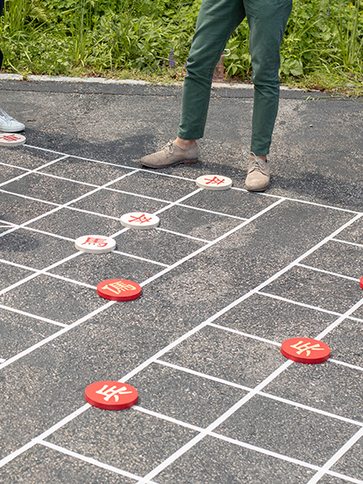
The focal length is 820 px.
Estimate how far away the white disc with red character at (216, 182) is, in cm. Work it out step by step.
Edge pixels: (195, 182), (232, 182)
Physical size ≈ 18.7 cm
Size in the image = 232 - 195 = 37 px
Depth = focal length · physical size / size in the image = 820 · 18.7 / 37 = 414.4 cm
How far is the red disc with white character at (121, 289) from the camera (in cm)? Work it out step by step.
Edge pixels: (96, 289), (141, 289)
Physical size ≈ 16.9 cm
Size in the image = 141 - 96 = 45 px
Depth = focal length · physical size / size in the image = 820 · 16.9 / 45 = 308.0 cm
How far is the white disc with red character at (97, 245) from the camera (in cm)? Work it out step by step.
Edge pixels: (74, 244), (115, 244)
Physical size ≈ 17.4 cm
Size in the image = 115 - 74 = 41 px
Depth = focal length · physical size / size in the image = 820 · 17.4 / 41 = 348.0 cm
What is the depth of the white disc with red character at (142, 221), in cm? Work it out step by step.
Edge pixels: (120, 218), (159, 222)
Physical size ≈ 18.0 cm
Size in the image = √((159 - 120)² + (222 - 218)²) = 39 px
Depth = focal length · physical size / size in the image = 820 · 18.0 / 39 = 378.5 cm
